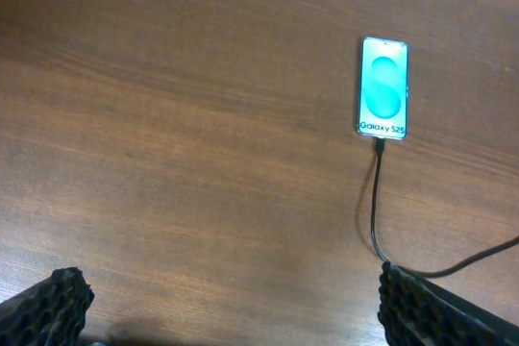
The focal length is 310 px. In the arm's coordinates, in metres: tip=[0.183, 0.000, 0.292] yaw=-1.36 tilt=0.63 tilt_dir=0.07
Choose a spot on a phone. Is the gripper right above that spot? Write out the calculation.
Phone: at (383, 113)
Going straight down, the gripper lands at: (211, 239)
Gap right in the image ~ 0.235 m
Gap up in the image ~ 0.175 m
Image right, in the arm's axes = (cos(yaw), sin(yaw)) = (cos(-1.36), sin(-1.36)) = (0.209, -0.978)
Image up, in the arm's axes = (-sin(yaw), cos(yaw)) = (0.978, 0.209)
Move = gap right * image right + gap up * image up = 0.235 * (0.209, -0.978) + 0.175 * (0.978, 0.209) = (0.220, -0.193) m
New position = tip + move = (0.183, 0.000) + (0.220, -0.193) = (0.403, -0.193) m
Distance to move = sqrt(0.220**2 + (-0.193)**2) = 0.293 m
Lined up (within 0.02 m)? 0.293 >= 0.02, so no
